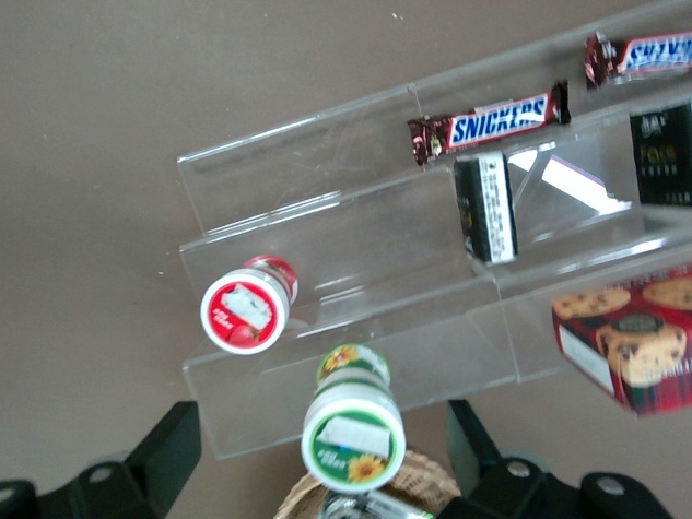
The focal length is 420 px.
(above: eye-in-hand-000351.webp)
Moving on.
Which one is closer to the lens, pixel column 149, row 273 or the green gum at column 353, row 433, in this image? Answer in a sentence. The closer one is the green gum at column 353, row 433.
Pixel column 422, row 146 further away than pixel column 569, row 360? yes
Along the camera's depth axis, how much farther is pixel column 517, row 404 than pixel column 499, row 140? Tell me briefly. Pixel column 517, row 404 is 9 cm farther back.
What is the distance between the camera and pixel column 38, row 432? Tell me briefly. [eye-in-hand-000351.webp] It's roughly 48 cm from the lens.
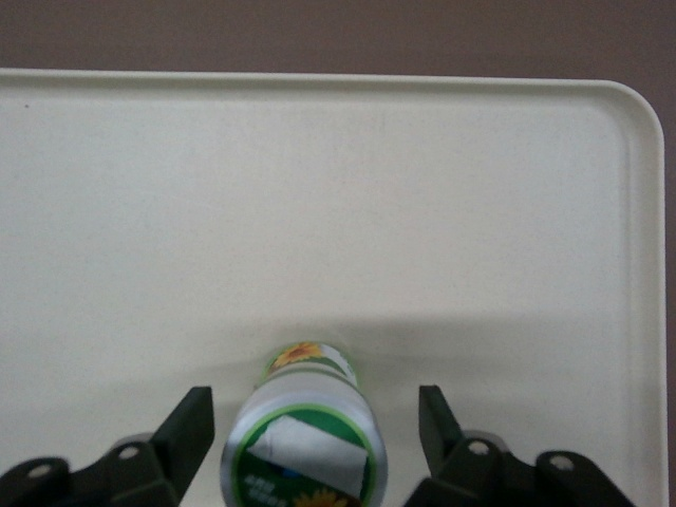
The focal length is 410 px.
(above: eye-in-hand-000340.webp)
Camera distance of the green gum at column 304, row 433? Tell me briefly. 13 cm.
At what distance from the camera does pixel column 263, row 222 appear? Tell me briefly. Estimated at 22 cm.
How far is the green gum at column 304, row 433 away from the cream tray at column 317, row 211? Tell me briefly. About 12 cm.
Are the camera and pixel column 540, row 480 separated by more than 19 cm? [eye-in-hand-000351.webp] no
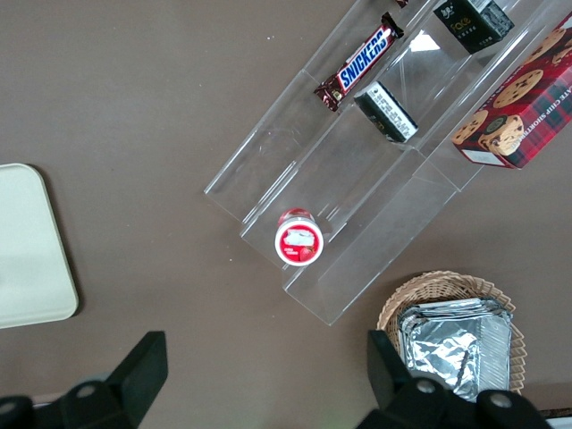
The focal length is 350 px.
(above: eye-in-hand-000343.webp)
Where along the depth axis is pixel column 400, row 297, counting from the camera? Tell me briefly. Its depth is about 54 cm.
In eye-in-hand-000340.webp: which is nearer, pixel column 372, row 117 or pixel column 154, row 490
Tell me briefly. Pixel column 154, row 490 is closer to the camera.
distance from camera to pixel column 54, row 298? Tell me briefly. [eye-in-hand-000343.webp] I'd say 58 cm.
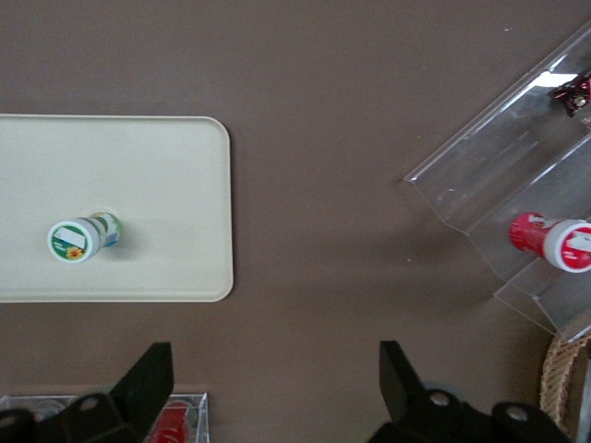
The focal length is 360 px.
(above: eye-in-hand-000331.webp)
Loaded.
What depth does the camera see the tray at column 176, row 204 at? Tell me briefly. Looks like 51 cm.
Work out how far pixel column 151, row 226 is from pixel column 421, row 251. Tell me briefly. Estimated: 40 cm.
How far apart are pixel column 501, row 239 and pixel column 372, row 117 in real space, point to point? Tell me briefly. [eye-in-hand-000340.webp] Around 10 cm, point to point.
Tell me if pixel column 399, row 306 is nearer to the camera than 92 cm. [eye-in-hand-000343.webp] yes
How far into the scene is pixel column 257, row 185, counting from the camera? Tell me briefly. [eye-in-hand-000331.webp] Estimated at 52 cm.
